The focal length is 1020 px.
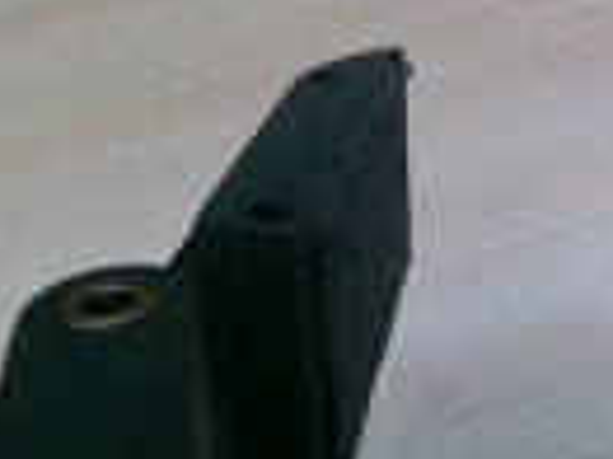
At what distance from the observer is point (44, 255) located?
0.164 metres

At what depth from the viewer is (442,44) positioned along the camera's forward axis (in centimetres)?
17.8

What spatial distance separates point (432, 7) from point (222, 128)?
0.044 m

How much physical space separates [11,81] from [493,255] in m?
0.086

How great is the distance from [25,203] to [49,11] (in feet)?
0.134

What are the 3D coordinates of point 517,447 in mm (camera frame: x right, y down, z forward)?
(28, 29, 137)

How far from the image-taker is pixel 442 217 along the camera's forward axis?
15.8 cm

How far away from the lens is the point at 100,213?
16.7cm

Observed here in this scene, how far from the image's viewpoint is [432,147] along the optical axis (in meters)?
0.166

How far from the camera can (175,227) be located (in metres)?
0.164

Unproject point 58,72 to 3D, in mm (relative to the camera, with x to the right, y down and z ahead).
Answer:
(-40, -27, 184)

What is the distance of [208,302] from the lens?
0.269ft

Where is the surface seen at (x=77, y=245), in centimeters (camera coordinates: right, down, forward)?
(-3.2, 0.2, 16.4)

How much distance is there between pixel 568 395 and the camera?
0.140m

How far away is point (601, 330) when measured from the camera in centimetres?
14.5

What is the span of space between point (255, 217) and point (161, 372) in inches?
0.62

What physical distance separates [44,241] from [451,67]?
6.9 centimetres
